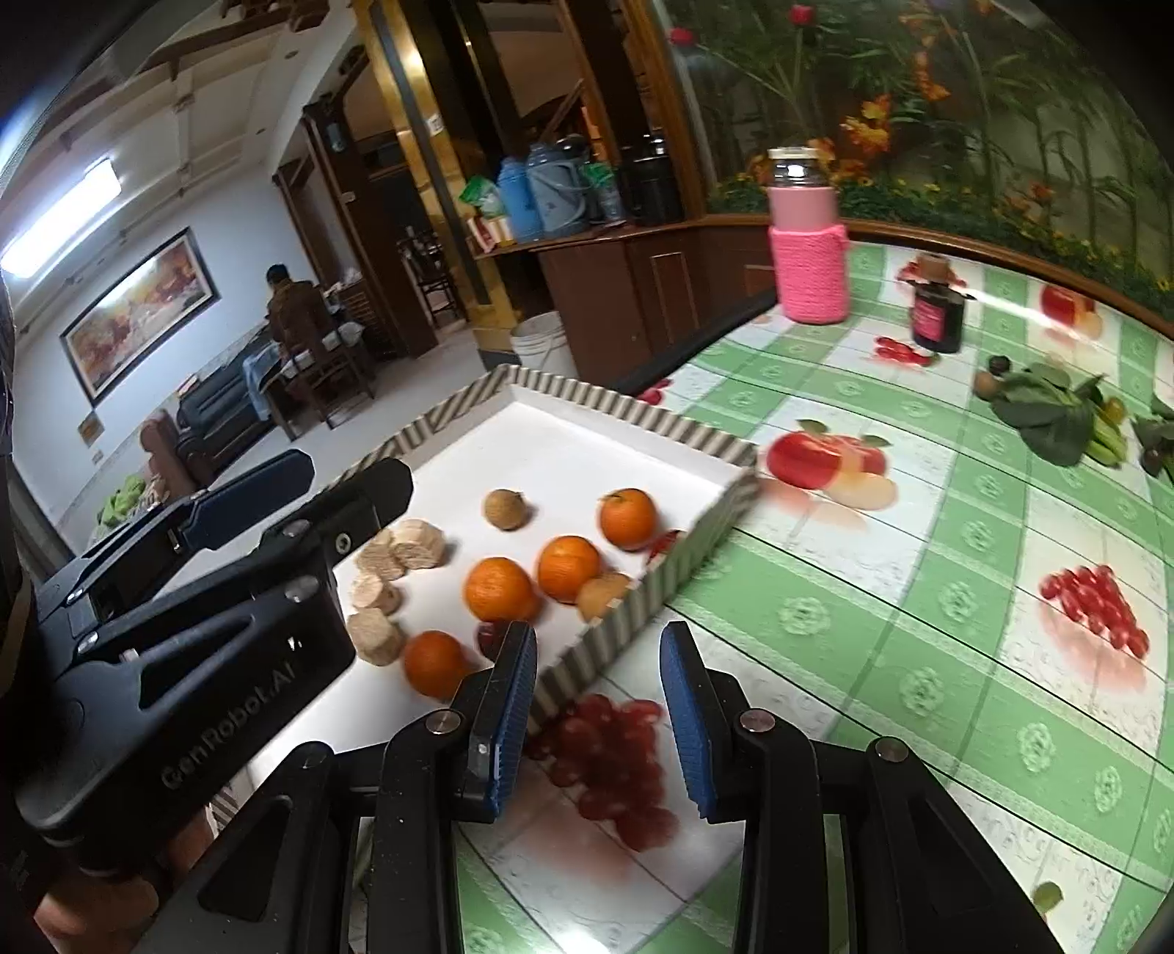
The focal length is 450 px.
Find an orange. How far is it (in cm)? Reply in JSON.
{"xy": [569, 561], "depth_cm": 20.8}
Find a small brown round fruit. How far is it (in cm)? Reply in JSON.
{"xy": [503, 508], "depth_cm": 25.5}
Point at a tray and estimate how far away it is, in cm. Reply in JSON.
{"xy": [552, 439], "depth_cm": 32.2}
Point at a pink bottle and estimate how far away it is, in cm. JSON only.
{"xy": [808, 240], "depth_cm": 33.0}
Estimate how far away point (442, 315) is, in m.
3.873
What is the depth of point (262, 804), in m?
0.050
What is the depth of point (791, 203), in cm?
31.6
